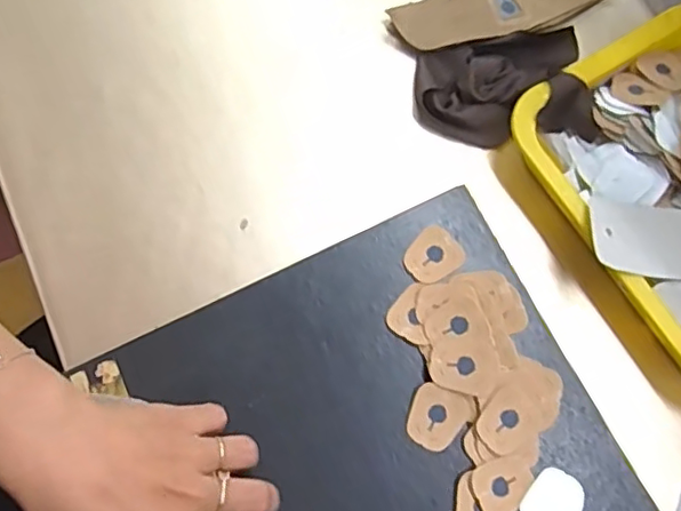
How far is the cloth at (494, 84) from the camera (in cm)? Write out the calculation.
Opposite edges: (413, 115), (591, 92)
True span: about 13.5 cm
Span in pixels = sqrt((591 - 413)^2 + (115 - 92)^2) = 179 px
Focal length: about 650 px
Distance = focal length * true span / span in pixels = 650 * 13.5 / 179 = 49.0 cm
